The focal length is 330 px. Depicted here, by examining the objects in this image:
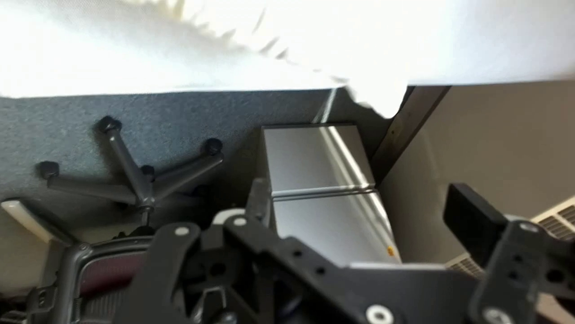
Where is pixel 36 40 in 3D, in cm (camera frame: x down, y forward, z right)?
(-12.0, 32.5, -25.0)

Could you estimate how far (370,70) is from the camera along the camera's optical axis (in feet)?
1.401

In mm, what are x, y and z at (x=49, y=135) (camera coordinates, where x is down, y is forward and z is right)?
(-95, 1156, -844)

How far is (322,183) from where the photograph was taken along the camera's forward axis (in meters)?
1.116

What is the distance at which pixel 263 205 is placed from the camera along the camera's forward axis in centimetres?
13.1

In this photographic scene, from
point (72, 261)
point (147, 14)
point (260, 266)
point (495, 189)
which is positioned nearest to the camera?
point (260, 266)

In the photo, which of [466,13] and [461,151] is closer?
[466,13]

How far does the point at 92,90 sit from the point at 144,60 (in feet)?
0.276

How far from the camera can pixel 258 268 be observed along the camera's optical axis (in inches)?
3.87

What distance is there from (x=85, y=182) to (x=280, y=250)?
1.443 metres

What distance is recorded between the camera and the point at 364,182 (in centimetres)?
114.2

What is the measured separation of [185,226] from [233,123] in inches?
45.66

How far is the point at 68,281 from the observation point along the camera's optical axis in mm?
1028

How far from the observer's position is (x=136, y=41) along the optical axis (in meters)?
0.342

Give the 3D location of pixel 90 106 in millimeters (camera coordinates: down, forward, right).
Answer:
(-182, 1087, -659)

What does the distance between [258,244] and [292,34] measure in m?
0.309

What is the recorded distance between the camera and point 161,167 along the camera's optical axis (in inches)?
53.85

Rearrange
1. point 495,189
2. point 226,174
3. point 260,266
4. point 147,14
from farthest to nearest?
point 226,174, point 495,189, point 147,14, point 260,266

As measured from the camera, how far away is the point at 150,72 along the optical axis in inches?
15.10

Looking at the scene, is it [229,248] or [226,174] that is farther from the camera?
[226,174]

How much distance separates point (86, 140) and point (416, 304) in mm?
1365

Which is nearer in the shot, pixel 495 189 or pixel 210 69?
pixel 210 69

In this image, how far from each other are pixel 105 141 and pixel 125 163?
0.112 m
